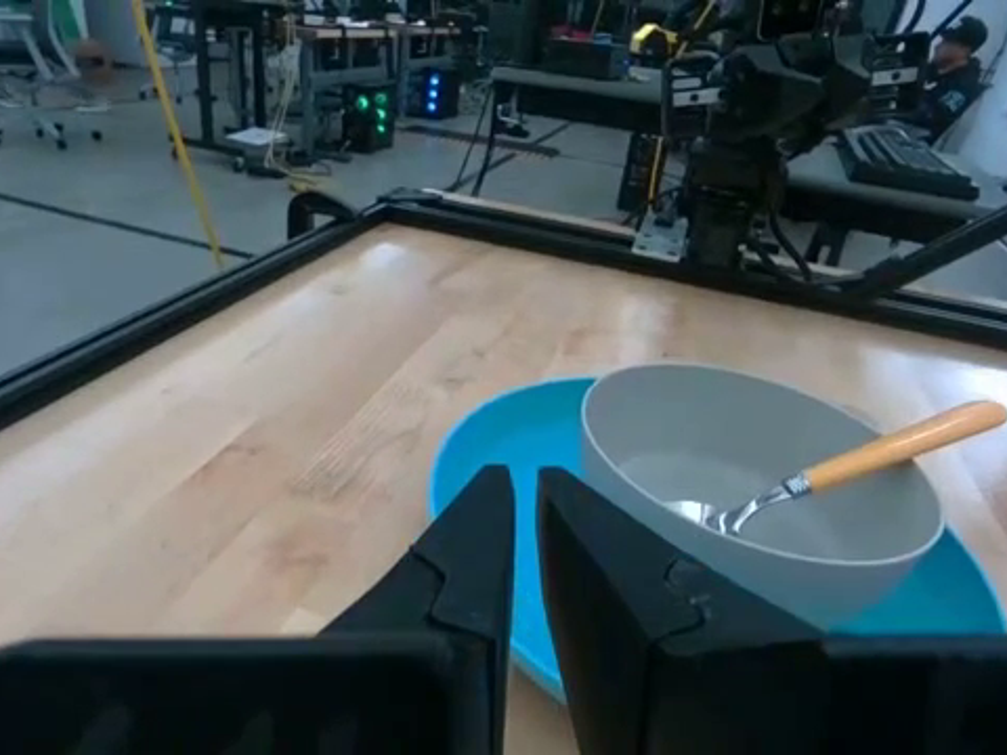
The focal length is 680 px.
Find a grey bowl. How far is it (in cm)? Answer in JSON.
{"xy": [699, 433], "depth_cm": 37.6}
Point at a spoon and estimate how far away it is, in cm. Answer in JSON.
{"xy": [978, 416], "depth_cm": 30.7}
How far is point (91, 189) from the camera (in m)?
3.575
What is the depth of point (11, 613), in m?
0.265
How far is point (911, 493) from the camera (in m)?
0.298
